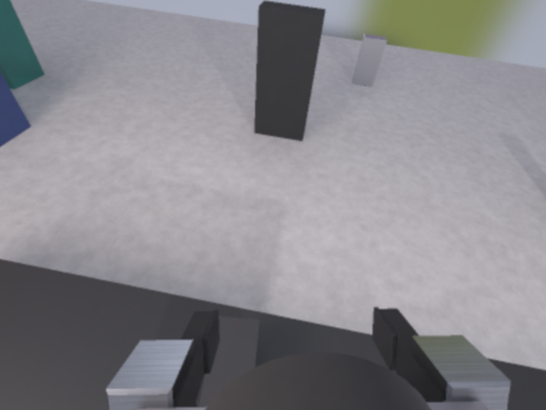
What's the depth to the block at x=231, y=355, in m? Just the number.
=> 0.38
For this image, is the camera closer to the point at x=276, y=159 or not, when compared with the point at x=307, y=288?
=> No
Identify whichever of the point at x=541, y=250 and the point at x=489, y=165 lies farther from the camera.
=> point at x=489, y=165
